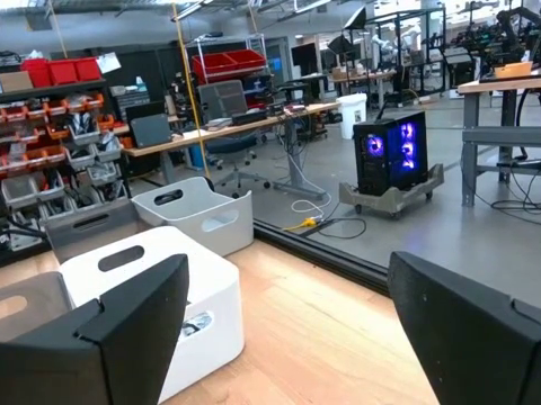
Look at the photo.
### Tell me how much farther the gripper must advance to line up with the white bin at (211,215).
Approx. 14.5 in

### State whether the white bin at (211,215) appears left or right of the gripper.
Left

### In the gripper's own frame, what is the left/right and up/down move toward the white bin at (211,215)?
Left 2.6 in / down 5.3 in

